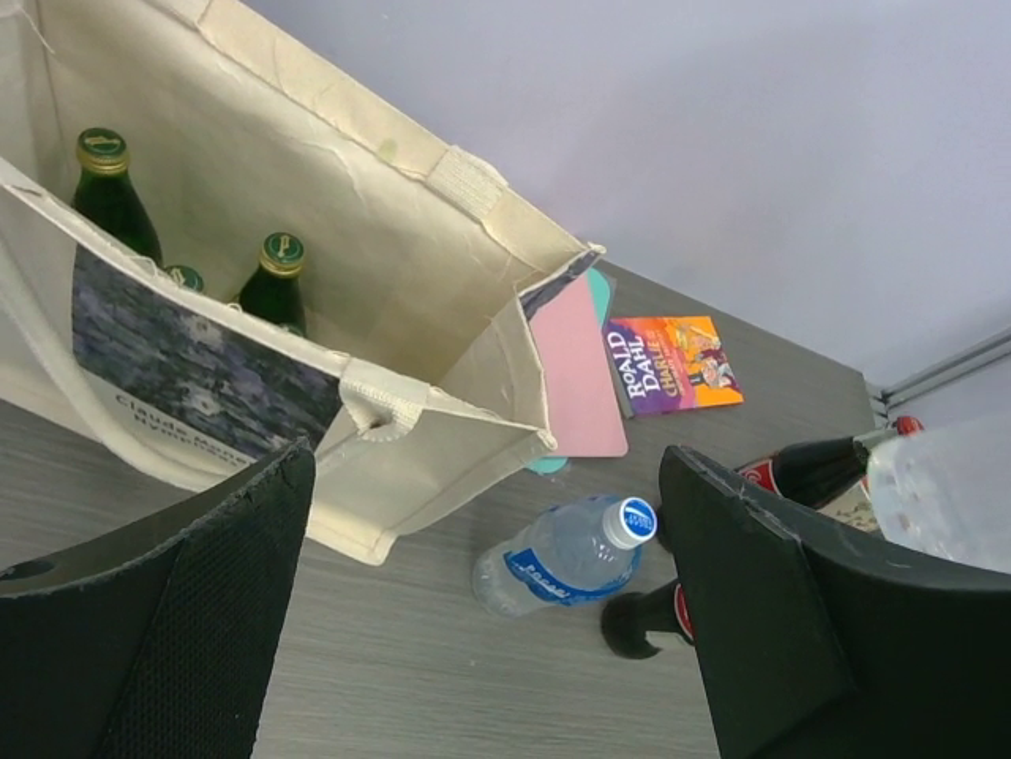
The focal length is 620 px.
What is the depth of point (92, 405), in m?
0.35
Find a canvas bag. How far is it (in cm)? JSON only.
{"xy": [416, 399], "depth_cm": 27.9}
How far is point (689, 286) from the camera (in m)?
0.87
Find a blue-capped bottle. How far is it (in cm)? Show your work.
Location: (577, 554)
Opposite edges: (552, 509), (578, 604)
Size in pixels = √((578 - 552)² + (604 - 509)²) = 98 px
Physical size ≈ 6.8 cm
Depth = focal length × physical size / size in pixels = 620 × 6.8 / 98 = 43.0 cm
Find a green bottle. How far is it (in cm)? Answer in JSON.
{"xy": [106, 198], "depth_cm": 40.8}
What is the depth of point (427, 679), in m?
0.50
